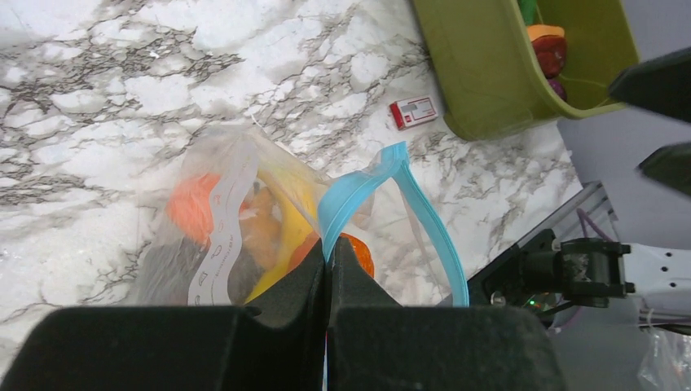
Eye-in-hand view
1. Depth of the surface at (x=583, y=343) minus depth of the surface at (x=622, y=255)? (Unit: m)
0.168
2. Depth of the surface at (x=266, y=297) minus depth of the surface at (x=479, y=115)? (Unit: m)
-0.390
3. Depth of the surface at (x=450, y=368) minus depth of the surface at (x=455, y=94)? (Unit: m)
-0.463
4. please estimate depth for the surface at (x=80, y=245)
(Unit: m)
0.296
